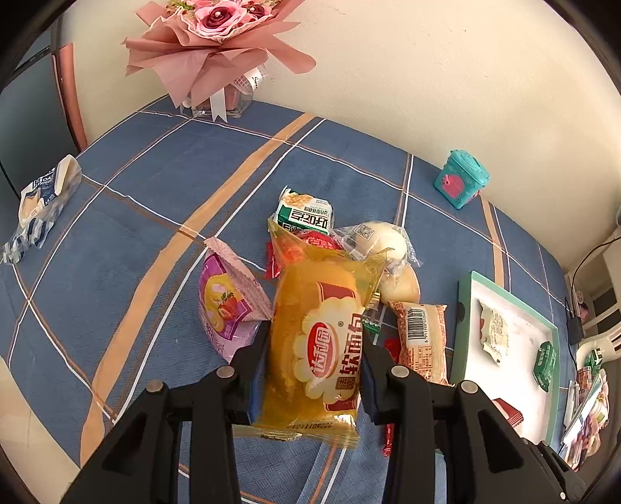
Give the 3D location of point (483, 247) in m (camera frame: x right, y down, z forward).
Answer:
(0.299, -0.032, 0.329)

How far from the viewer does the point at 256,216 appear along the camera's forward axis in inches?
10.68

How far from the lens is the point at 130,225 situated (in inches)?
9.08

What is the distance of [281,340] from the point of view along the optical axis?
89mm

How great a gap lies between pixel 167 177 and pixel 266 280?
0.216 m

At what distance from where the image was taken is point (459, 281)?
27.8cm

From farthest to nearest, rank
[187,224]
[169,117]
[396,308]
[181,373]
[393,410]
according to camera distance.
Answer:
[169,117] > [187,224] > [396,308] > [181,373] > [393,410]

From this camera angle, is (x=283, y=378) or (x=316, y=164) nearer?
(x=283, y=378)

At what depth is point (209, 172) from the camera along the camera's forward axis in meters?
0.295

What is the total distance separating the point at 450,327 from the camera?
0.246 metres

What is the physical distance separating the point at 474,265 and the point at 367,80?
0.410 meters

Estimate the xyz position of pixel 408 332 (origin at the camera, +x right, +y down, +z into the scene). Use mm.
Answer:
(88, 59, 194)

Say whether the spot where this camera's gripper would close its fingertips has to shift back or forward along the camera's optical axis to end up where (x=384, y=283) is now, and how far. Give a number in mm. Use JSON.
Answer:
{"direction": "forward", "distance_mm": 102}

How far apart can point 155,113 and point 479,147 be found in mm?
727

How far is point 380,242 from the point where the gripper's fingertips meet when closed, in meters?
0.127

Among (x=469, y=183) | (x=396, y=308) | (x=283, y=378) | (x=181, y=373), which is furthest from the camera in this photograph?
(x=469, y=183)

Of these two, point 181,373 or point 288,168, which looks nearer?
point 181,373

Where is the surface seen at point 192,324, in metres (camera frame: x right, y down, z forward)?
(-0.108, 0.054, 0.197)

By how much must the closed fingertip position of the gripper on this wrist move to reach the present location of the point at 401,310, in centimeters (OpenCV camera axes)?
(8.8, 0.7, 8.2)

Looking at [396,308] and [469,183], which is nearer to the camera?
[396,308]

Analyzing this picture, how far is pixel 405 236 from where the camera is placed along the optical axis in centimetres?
23.9

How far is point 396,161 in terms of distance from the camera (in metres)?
0.394

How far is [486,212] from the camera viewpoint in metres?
0.396

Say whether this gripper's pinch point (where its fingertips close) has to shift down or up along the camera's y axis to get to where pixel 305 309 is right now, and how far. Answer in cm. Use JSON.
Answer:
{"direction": "up", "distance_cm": 1.9}

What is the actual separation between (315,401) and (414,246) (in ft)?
0.870

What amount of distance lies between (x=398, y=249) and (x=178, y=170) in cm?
31.1

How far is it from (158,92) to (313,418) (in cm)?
74.2
